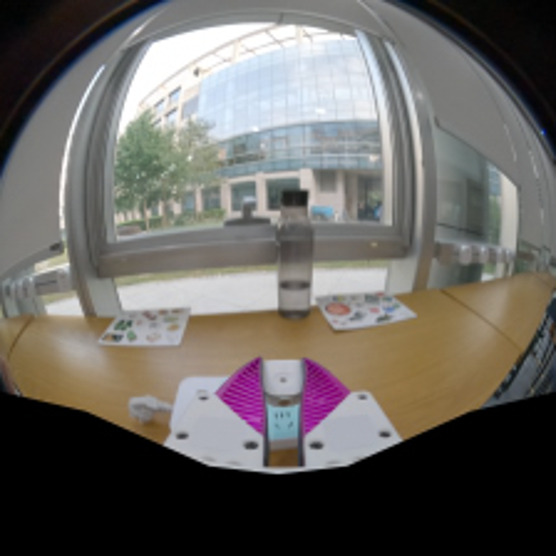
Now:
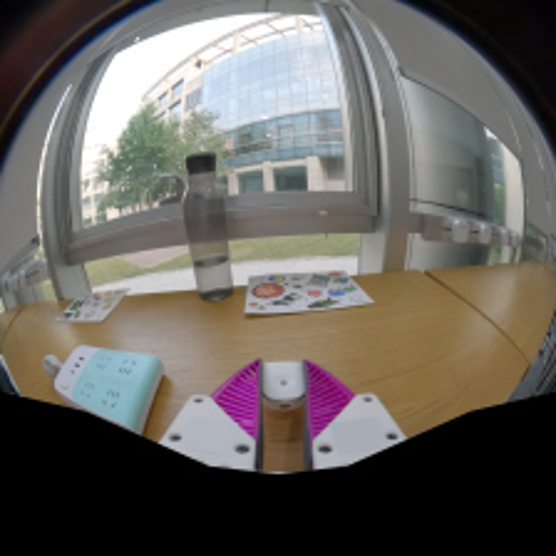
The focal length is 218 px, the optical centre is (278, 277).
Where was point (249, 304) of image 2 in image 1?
[332, 321]
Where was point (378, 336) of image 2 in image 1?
[428, 339]
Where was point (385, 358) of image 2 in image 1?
[437, 352]
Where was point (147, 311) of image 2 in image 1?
[230, 332]
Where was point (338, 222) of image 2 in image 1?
[381, 250]
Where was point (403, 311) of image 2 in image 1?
[437, 321]
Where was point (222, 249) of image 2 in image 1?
[307, 275]
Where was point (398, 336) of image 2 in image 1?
[439, 338]
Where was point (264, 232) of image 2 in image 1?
[325, 257]
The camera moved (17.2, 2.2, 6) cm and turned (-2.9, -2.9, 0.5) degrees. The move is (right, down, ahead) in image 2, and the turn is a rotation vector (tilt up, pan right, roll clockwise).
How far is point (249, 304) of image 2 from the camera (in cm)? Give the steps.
Match in image 1: (332, 321)
Lens distortion: small
Corrected for the turn = (332, 321) rotated by (2.9, 2.9, -0.5) degrees = (344, 310)
Disparity in x = 344 - 249 = 95 px
Pixels from centre = 344 - 278 = 66 px
Depth = (focal length * move right - pixels from centre * move ahead) / disparity = (218 * 17.2 - 66 * 6) / 95 = (3749.6 - 396) / 95 = 3353.6 / 95 = 35.3 cm
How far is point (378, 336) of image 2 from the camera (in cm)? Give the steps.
Match in image 1: (428, 339)
Lens distortion: too large to triangulate
Estimated depth ~ 26.1 cm
